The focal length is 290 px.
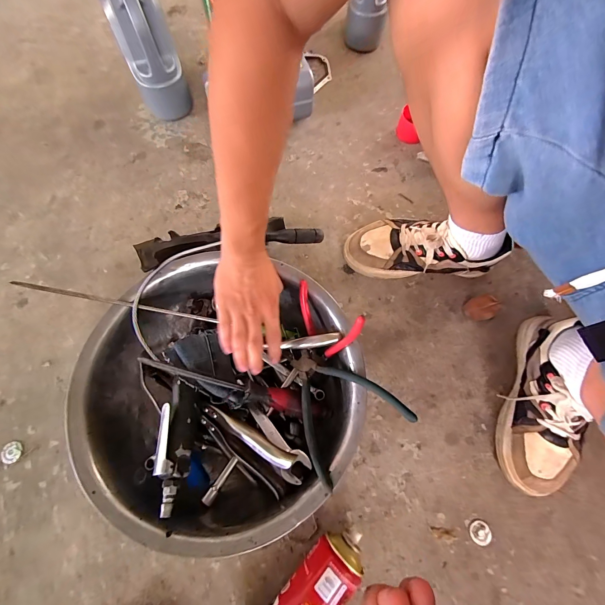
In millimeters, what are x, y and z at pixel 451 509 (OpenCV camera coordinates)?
(219, 304, 429)

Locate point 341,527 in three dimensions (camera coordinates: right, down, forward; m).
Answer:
(0.056, 0.323, 0.419)

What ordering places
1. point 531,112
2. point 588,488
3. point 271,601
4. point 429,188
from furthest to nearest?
1. point 429,188
2. point 588,488
3. point 271,601
4. point 531,112

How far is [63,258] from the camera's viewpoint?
0.53 metres

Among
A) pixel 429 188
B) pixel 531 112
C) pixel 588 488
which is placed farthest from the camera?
pixel 429 188

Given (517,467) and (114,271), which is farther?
(114,271)

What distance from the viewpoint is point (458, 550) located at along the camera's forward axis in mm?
414

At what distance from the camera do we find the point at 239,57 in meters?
0.22

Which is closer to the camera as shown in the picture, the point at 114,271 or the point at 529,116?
the point at 529,116

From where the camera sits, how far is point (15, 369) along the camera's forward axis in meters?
0.47

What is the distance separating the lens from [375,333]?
514 millimetres

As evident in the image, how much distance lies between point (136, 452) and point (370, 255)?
463 millimetres

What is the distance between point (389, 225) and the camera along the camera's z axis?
518mm

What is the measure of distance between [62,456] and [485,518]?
628 millimetres

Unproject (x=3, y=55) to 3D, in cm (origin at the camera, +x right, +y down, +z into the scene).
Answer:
(-70.2, -58.0, 68.6)

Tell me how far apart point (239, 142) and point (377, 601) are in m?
0.32

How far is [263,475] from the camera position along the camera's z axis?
376mm

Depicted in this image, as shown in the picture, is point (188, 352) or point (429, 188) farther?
point (429, 188)

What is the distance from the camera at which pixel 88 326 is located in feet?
1.62

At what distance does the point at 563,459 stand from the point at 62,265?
2.800 feet

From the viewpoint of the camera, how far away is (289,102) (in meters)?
0.26

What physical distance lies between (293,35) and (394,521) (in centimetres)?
57.3

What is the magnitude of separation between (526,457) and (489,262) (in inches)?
11.45
